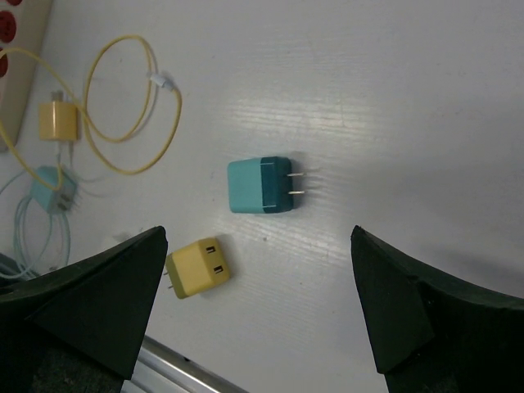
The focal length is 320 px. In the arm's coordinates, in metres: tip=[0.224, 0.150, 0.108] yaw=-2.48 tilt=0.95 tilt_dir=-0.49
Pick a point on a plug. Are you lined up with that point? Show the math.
Plug: at (259, 182)
Where the gripper would land if lowered vertically: (330, 216)
Gap right in the picture ≈ -0.044 m
Gap up in the picture ≈ 0.025 m
Picture right, in the arm's axes = (cos(yaw), sin(yaw)) = (cos(-2.48), sin(-2.48)) = (-0.789, -0.614)
Picture up, in the arm's axes = (-sin(yaw), cos(yaw)) = (0.614, -0.789)
Move = gap right × picture right + gap up × picture up = -0.044 × (-0.789, -0.614) + 0.025 × (0.614, -0.789) = (0.050, 0.007) m
Target = tip + move = (0.224, 0.150) + (0.050, 0.007) = (0.274, 0.157) m
Length of the move = √(0.050² + 0.007²) = 0.050 m
Lined up (within 0.02 m)? 0.050 ≥ 0.02, so no
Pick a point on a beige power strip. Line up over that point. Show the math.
Beige power strip: at (22, 16)
Where the gripper would land if lowered vertically: (330, 216)
Gap right in the picture ≈ -0.366 m
Gap up in the picture ≈ 0.220 m
Picture right, in the arm's axes = (cos(yaw), sin(yaw)) = (cos(-2.48), sin(-2.48)) = (-0.789, -0.614)
Picture up, in the arm's axes = (-sin(yaw), cos(yaw)) = (0.614, -0.789)
Move = gap right × picture right + gap up × picture up = -0.366 × (-0.789, -0.614) + 0.220 × (0.614, -0.789) = (0.424, 0.051) m
Target = tip + move = (0.224, 0.150) + (0.424, 0.051) = (0.648, 0.201) m
Length of the move = √(0.424² + 0.051²) = 0.427 m
Lined up already (within 0.02 m)? 0.427 ≥ 0.02, so no
